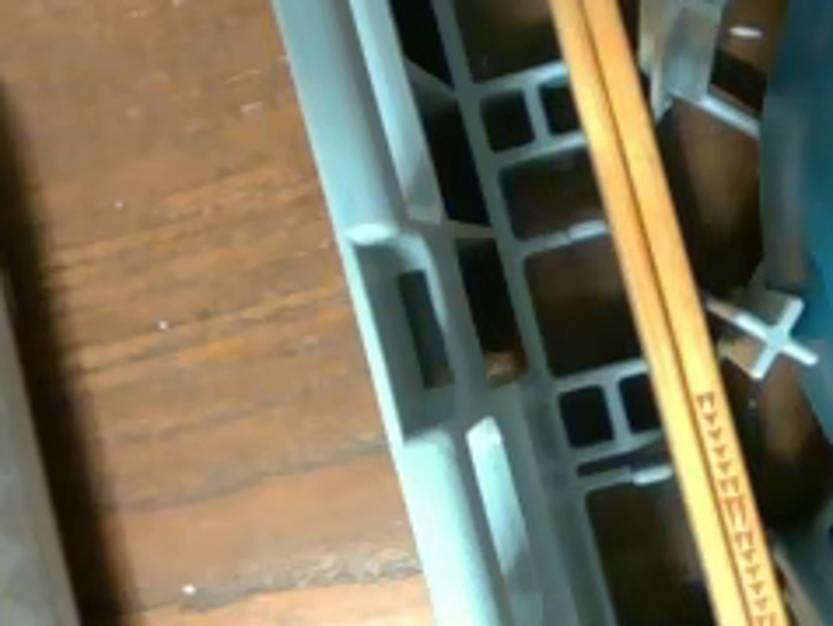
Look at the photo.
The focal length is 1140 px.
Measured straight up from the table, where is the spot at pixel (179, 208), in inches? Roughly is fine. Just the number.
0
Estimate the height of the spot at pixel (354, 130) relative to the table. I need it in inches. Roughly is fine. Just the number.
4
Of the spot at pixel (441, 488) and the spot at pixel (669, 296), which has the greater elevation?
spot at pixel (441, 488)
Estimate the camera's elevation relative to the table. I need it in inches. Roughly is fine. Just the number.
10
